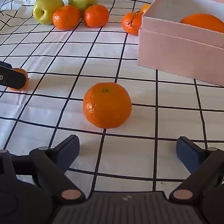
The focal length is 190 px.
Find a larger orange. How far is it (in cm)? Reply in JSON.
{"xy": [107, 105], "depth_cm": 15.4}
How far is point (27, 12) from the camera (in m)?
0.382
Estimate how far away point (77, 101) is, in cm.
19.8
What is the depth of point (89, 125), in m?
0.176
